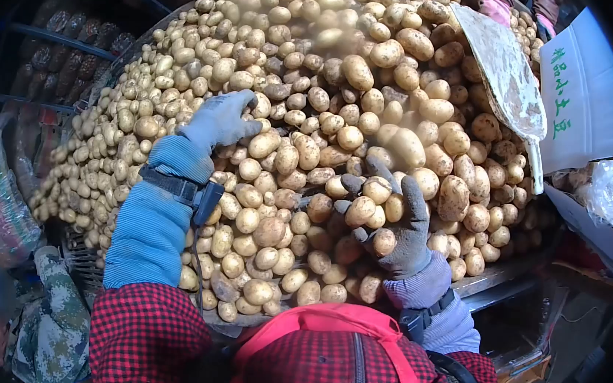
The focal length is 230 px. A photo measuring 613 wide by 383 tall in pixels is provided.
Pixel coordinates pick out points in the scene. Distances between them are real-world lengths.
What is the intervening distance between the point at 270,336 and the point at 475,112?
461 mm

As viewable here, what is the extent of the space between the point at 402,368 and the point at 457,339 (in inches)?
8.89

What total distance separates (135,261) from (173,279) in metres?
0.058

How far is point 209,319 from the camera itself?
16.46 inches

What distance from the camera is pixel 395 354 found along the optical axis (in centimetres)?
15.4

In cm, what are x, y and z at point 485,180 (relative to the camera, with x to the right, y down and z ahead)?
(29.4, -2.1, 28.9)

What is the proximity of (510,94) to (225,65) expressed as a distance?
0.565m

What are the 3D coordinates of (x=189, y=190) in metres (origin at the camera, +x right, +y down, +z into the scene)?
(-0.153, -0.002, 0.271)

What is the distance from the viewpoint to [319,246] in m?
0.405

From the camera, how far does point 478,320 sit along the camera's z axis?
1.643 feet

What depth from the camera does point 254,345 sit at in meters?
0.179

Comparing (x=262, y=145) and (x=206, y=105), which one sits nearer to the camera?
(x=206, y=105)

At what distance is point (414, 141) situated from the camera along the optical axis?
309mm

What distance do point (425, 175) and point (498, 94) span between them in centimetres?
23.6

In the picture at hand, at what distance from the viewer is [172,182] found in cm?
25.4

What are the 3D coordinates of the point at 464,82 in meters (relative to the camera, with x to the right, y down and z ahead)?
(0.284, -0.198, 0.302)

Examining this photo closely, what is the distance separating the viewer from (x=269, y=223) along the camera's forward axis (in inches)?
14.95

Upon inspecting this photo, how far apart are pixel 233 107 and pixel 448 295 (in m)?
0.446

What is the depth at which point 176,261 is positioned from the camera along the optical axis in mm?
252
